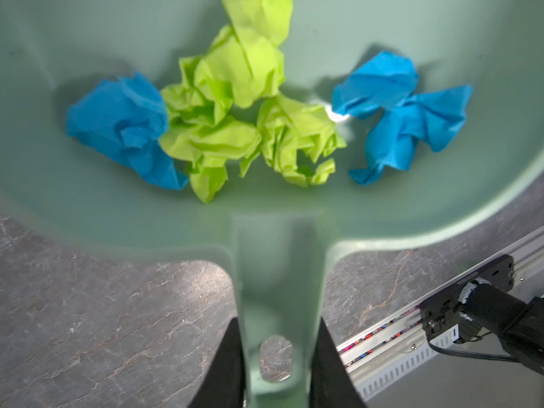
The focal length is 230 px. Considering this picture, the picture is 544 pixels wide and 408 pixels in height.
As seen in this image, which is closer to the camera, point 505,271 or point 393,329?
point 393,329

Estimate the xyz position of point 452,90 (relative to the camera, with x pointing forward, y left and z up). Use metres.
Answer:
(0.068, -0.054, 0.032)

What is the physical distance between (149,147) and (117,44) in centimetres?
3.2

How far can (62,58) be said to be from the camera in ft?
0.229

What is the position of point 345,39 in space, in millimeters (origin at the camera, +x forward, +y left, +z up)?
(80, -26, 54)

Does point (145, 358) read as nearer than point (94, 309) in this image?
No

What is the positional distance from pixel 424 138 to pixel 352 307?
0.322 meters

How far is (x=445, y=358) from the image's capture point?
1.417 feet

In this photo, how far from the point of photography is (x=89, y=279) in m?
0.242

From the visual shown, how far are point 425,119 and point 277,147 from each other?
0.048 metres

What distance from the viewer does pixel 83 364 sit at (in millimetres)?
259

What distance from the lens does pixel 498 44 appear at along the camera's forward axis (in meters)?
0.066

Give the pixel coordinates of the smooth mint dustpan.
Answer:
(47, 177)

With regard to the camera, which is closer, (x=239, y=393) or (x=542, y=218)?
(x=239, y=393)

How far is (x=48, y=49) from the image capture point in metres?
0.067

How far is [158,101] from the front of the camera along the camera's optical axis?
0.069m

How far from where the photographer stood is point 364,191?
0.084 m

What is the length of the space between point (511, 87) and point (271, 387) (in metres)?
0.111
